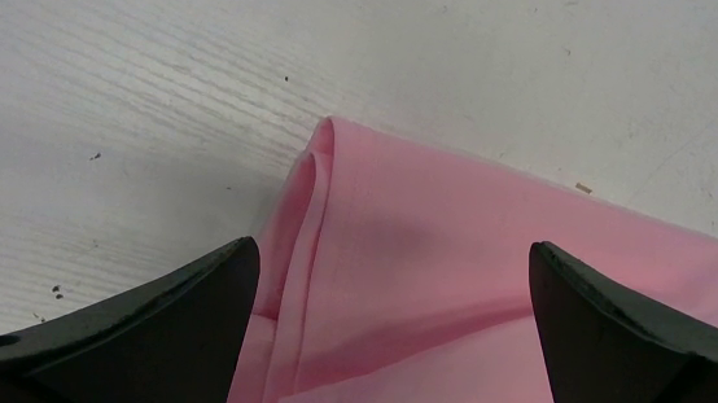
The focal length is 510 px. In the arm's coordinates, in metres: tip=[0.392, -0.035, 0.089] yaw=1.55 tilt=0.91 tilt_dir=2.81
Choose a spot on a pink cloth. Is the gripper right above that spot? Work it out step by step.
Pink cloth: pixel (390, 373)
Where the gripper would land: (340, 225)
Error right in the image ≈ 0.018 m
Error up in the image ≈ -0.061 m
Image right, in the arm's axes = (cos(yaw), sin(yaw)) = (cos(1.55), sin(1.55)) = (0.021, 1.000)
Image up, in the arm's axes = (-sin(yaw), cos(yaw)) = (-1.000, 0.021)
Move = error right × image right + error up × image up = 0.018 × (0.021, 1.000) + (-0.061) × (-1.000, 0.021) = (0.061, 0.017) m
Target = tip + move = (0.392, -0.035) + (0.061, 0.017) = (0.453, -0.018) m
Length of the move = √(0.061² + 0.017²) = 0.063 m
Lined up (within 0.02 m)? 0.063 ≥ 0.02, so no
